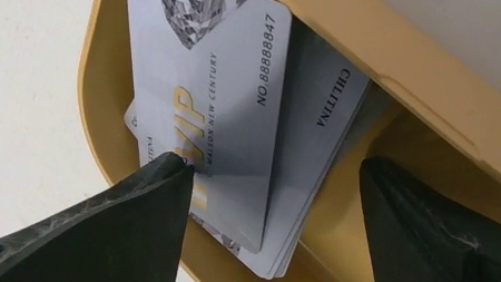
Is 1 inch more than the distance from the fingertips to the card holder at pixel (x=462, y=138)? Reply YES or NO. NO.
